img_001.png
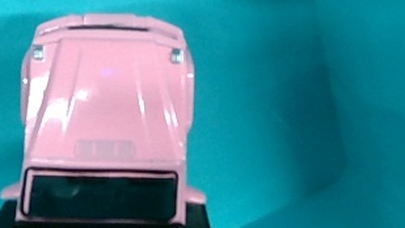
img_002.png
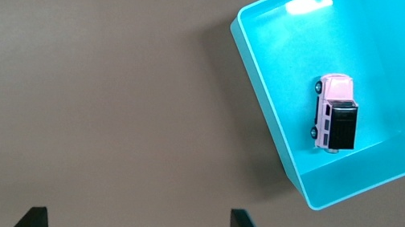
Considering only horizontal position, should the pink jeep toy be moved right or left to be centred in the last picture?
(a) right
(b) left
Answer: b
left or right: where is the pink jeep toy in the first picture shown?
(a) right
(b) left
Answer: b
